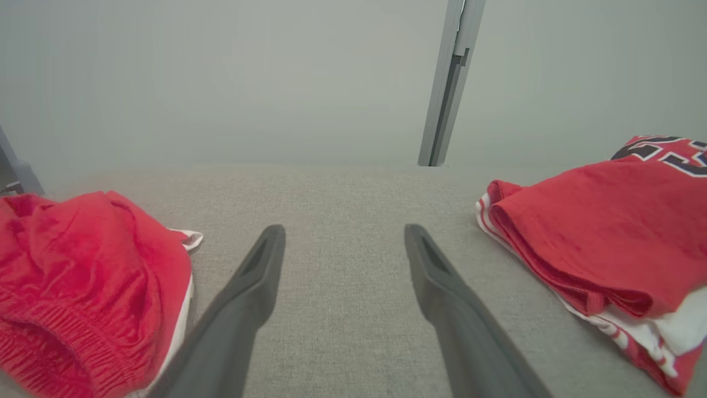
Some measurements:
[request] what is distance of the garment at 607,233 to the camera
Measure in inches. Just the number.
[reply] 8.7
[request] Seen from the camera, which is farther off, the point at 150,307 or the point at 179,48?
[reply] point at 179,48
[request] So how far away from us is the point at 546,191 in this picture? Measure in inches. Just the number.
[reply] 9.6
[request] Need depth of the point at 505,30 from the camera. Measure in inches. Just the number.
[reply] 23.5
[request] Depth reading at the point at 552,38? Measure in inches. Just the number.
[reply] 23.9
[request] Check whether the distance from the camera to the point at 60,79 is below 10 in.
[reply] No
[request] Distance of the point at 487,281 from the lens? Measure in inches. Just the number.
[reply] 8.9
